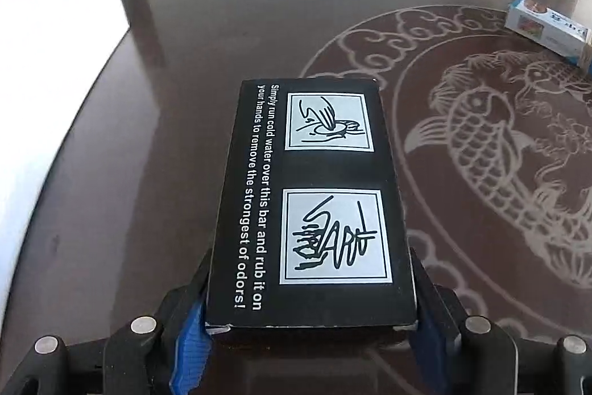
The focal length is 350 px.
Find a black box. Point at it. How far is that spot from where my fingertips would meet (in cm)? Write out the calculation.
Where the fingertips would meet: pixel (307, 259), depth ≈ 13.1 cm
Black box: pixel (310, 239), depth ≈ 9.5 cm
Forward = object depth - fingertip depth = 9.5 - 13.1 = -3.6 cm
Right of the fingertips ≈ 0.1 cm
Down from the fingertips ≈ -1.5 cm
Total distance = √(forward² + right² + down²) = √((-3.6)² + 0.1² + (-1.5)²) = 3.9 cm
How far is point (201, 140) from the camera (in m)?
0.168
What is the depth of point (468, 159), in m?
0.157
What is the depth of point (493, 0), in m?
0.278
